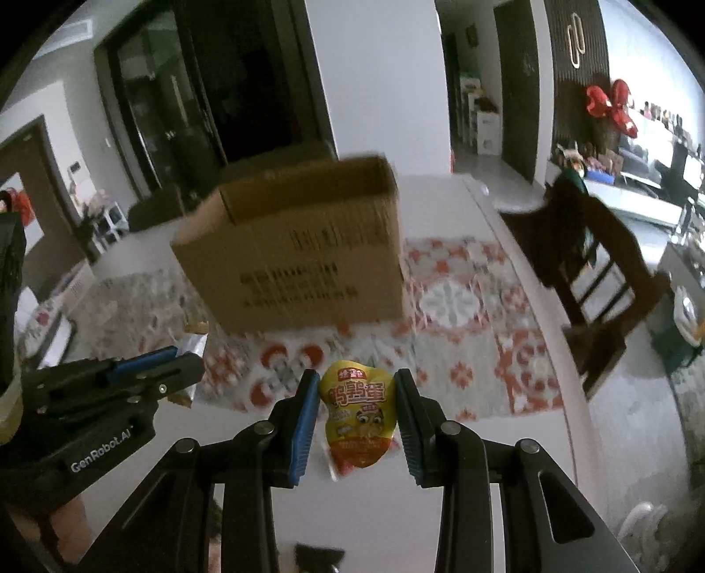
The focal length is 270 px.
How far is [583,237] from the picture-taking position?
40.3 centimetres

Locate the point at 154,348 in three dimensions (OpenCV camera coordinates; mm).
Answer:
(-315, 70, 335)

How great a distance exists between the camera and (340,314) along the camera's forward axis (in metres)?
0.294

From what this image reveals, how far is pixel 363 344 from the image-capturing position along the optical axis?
290mm

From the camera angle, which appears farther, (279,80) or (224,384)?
(279,80)

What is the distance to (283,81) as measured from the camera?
42.85 inches

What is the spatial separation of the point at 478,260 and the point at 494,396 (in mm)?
204

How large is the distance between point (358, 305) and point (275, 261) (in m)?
0.097

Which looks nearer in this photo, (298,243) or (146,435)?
(146,435)

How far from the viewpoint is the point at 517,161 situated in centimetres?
230.0

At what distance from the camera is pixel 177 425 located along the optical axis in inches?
9.55

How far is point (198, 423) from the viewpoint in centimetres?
24.4

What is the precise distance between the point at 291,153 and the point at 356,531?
2.567ft

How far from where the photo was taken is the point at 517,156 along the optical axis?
2.280 meters

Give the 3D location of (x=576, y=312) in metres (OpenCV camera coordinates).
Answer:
(0.403, 0.016, 0.379)

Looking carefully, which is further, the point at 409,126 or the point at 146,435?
the point at 409,126

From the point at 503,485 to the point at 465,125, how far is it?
3.992 m
